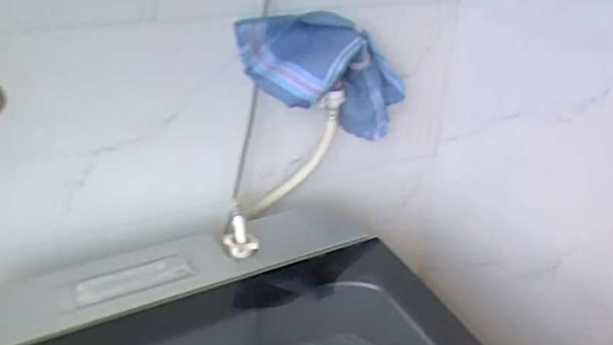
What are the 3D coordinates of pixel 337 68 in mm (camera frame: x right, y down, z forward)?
(40, -136, 739)

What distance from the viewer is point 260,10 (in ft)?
3.039

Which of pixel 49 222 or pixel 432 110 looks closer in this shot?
pixel 49 222

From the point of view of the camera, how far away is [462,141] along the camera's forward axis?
103.0 cm

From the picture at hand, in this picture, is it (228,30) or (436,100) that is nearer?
(228,30)

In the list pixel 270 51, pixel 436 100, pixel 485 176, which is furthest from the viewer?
pixel 485 176

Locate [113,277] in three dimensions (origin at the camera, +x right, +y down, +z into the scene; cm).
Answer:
(-24.4, 13.3, 73.5)

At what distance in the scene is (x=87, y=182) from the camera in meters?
0.842

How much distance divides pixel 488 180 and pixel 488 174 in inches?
0.47

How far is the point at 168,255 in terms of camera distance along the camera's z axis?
30.62 inches

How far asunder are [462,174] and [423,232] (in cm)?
15.8

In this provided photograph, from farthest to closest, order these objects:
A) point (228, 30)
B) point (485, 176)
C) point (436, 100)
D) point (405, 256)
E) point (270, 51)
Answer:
point (405, 256) > point (485, 176) > point (436, 100) > point (270, 51) > point (228, 30)

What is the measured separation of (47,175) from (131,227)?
0.151m

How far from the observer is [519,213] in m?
1.076

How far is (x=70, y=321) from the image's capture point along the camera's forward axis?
0.661m

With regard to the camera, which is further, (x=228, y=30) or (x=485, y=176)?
(x=485, y=176)

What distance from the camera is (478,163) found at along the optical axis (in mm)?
1044

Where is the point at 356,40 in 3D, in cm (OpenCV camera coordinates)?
(6.8, -17.8, 76.6)

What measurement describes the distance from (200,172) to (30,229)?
0.261m

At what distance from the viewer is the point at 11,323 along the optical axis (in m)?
0.646

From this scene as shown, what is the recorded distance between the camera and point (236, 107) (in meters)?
0.861

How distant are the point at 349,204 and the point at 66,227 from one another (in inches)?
19.77

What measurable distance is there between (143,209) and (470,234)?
61.0cm
